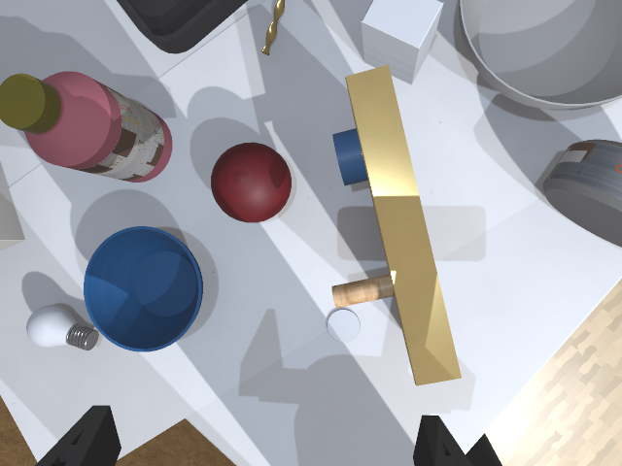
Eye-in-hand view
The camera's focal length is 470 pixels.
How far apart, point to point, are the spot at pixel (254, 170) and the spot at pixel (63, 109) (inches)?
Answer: 4.5 inches
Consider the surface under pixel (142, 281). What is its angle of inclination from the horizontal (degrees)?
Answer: 0 deg
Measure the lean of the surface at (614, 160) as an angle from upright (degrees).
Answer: 52 deg
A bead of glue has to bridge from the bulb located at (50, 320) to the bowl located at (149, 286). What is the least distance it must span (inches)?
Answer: 1.1 inches
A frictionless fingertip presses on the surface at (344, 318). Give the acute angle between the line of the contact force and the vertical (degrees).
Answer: 0 deg
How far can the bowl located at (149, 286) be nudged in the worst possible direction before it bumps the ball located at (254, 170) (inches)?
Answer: 1.4 inches
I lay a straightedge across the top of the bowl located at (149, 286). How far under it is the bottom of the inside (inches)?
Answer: 1.5 inches
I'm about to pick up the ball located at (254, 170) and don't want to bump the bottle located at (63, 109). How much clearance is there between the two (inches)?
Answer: 2.0 inches
